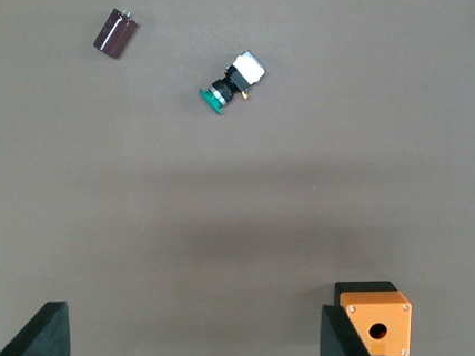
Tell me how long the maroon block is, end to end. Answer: It's about 5.3 centimeters long.
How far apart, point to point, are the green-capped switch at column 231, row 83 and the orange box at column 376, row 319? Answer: I get 33.2 centimeters.
